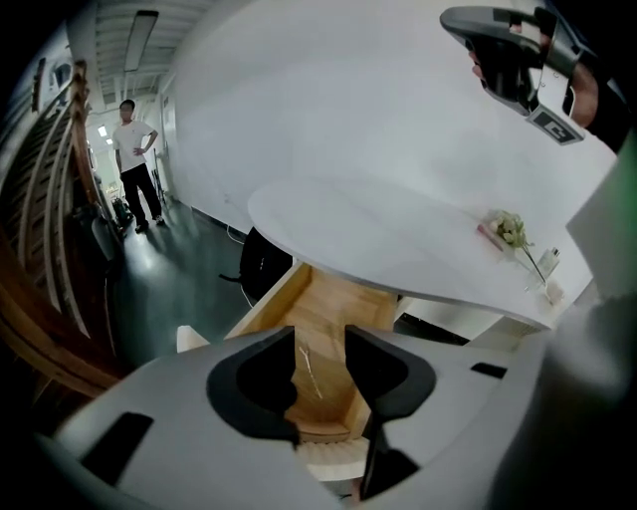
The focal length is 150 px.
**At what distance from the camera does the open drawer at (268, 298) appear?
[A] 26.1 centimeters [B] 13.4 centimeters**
A

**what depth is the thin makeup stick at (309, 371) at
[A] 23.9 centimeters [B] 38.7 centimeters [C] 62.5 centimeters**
A

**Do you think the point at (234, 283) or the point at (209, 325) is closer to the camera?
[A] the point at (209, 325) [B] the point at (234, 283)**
A

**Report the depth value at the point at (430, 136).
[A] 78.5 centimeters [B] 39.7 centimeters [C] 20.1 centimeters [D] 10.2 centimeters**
B

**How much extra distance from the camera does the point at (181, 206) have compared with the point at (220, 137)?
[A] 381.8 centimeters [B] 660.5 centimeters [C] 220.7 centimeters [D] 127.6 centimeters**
D

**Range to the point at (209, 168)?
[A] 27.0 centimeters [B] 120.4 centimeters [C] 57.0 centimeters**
B

